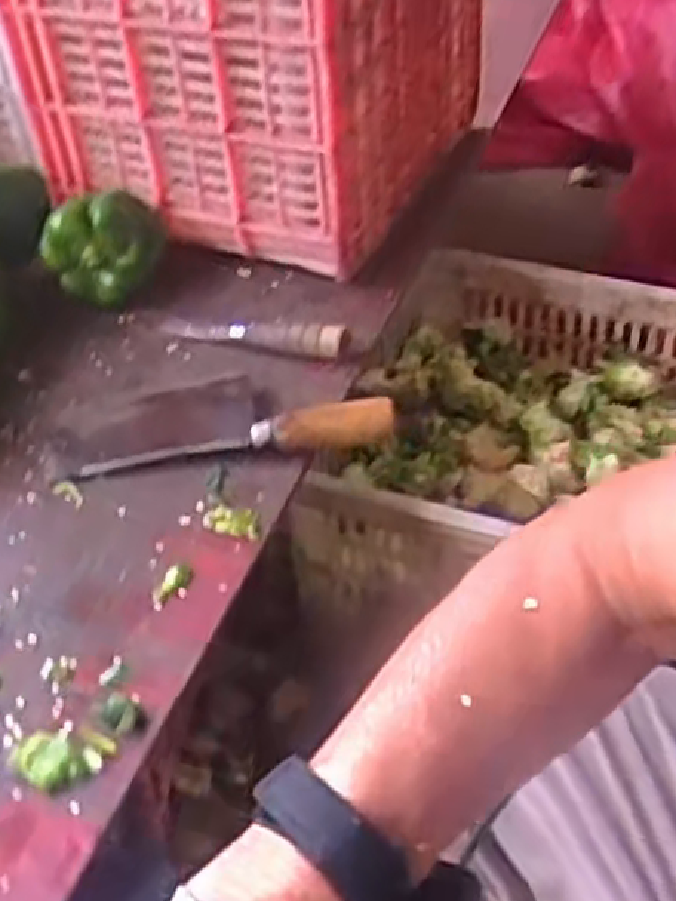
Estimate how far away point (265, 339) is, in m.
0.84
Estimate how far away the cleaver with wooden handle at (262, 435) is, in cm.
78.1
